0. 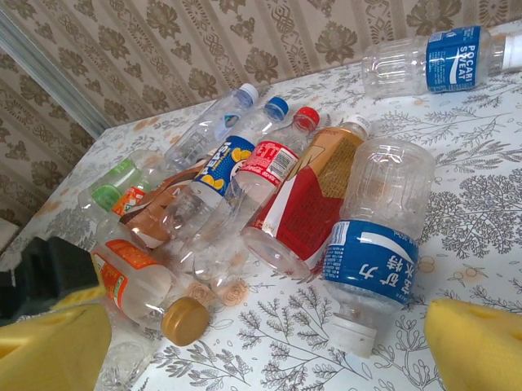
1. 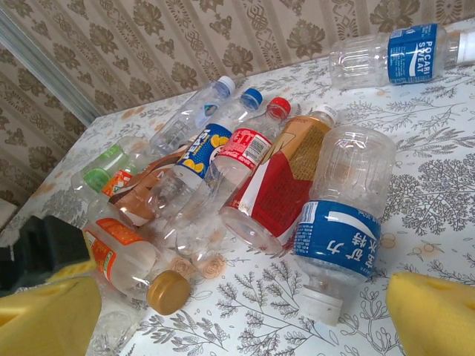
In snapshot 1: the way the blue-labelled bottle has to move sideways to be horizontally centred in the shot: left.
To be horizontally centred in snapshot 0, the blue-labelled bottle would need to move left.
